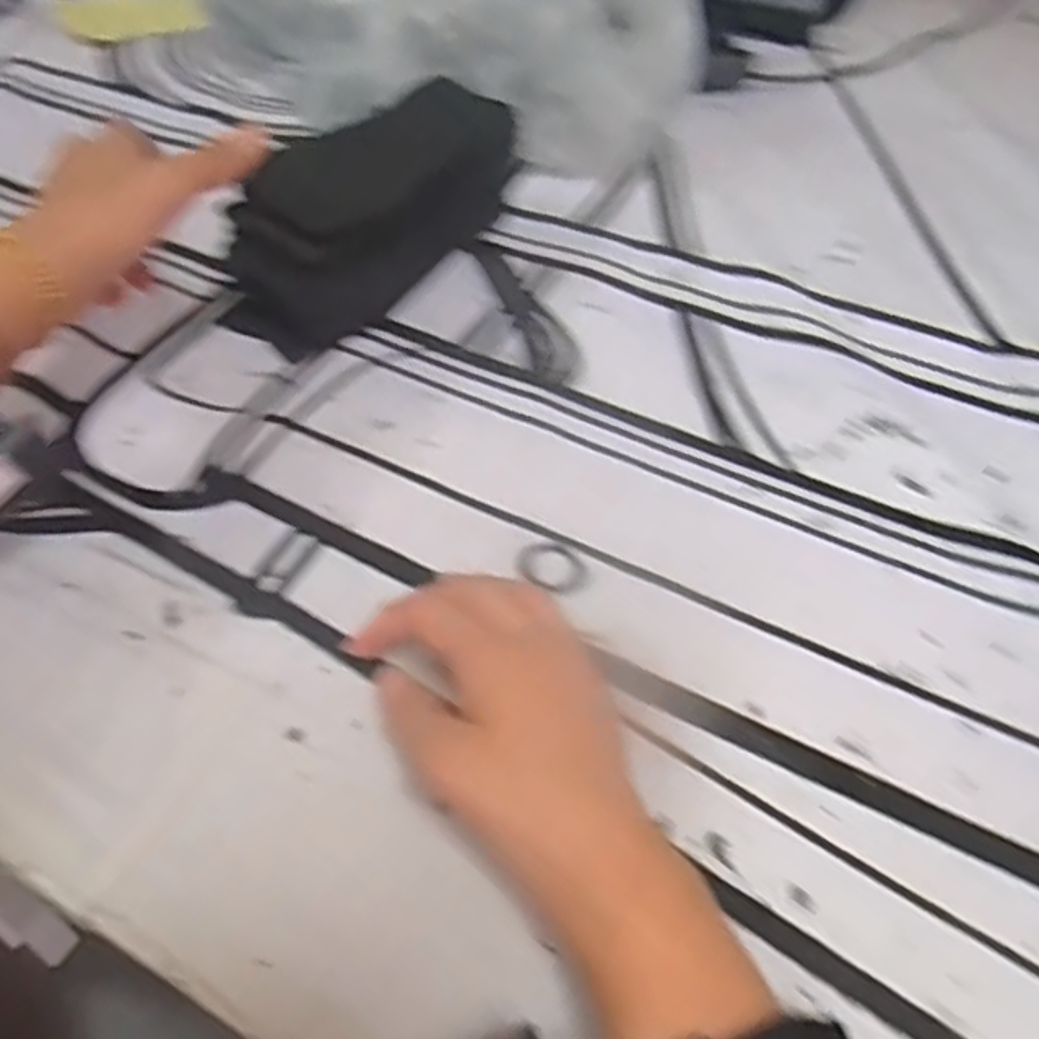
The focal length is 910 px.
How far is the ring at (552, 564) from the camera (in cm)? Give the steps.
Endpoints: (515, 568), (588, 569)
True size ≈ 3.4 cm
Apparent size = √((588 - 515)² + (569 - 568)²) = 73 px
Distance from the camera = focal length × true size / apparent size = 910 × 3.4 / 73 = 42.4 cm
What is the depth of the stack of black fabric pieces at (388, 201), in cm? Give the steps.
Endpoints: (250, 322), (505, 104)
True size ≈ 19.9 cm
Apparent size = √((505 - 250)² + (322 - 104)²) = 335 px
Distance from the camera = focal length × true size / apparent size = 910 × 19.9 / 335 = 54.1 cm
